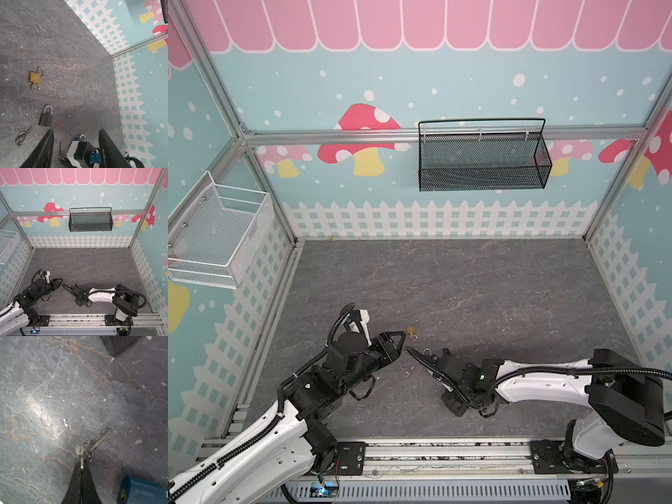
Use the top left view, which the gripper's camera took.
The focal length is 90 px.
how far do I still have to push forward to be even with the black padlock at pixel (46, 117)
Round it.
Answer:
0.12 meters
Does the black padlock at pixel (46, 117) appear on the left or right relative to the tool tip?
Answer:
Left
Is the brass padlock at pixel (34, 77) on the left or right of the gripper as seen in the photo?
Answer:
Left
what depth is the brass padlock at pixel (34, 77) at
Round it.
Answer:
0.25 meters
